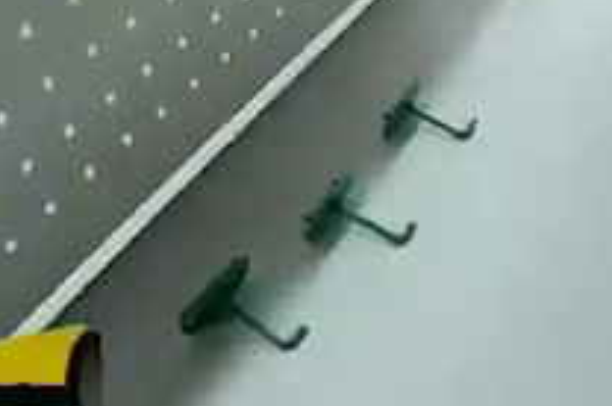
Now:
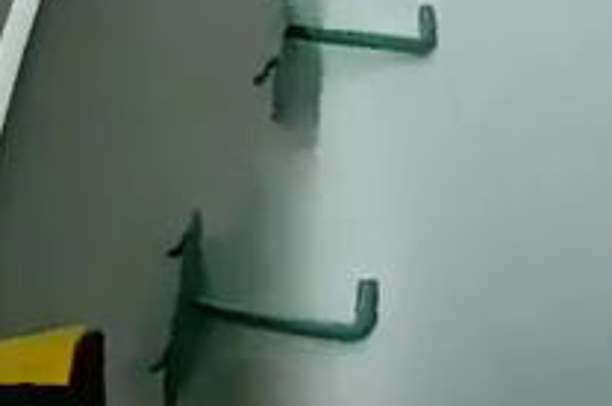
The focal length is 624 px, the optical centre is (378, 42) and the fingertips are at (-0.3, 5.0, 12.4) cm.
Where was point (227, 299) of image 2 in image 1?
[240, 303]
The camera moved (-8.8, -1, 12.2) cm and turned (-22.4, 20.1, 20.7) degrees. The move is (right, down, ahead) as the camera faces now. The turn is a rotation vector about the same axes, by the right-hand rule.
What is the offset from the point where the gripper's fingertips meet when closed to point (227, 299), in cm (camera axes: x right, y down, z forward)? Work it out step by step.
Match in image 1: (240, 303)
Lens distortion: too large to triangulate
Estimated depth ≈ 13.1 cm
Right of the camera ≈ -3.4 cm
Down from the camera ≈ 5.9 cm
From the fingertips = (right, down, depth) − fingertips = (-3.4, 5.9, 13.1) − (-0.3, 5.0, 12.4) = (-3.1, 0.9, 0.7) cm
Between the fingers? maybe
